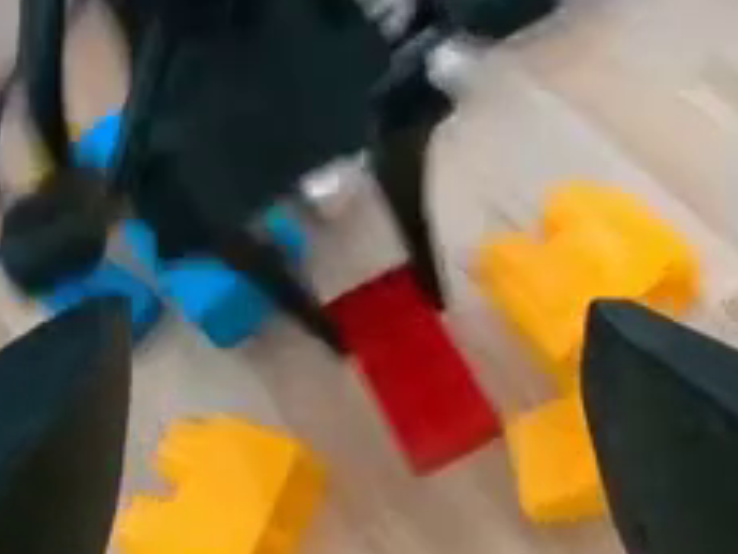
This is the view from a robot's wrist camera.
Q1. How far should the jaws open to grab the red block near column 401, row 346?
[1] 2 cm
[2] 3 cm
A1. 2

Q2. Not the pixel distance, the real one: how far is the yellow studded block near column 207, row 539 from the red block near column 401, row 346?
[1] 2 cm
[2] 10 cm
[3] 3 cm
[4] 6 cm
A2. 2

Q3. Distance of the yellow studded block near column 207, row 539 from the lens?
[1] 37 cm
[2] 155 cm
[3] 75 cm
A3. 1

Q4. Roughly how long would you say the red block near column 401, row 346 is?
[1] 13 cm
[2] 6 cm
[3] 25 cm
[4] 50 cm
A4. 2

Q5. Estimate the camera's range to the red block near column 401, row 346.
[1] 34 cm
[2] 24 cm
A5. 1

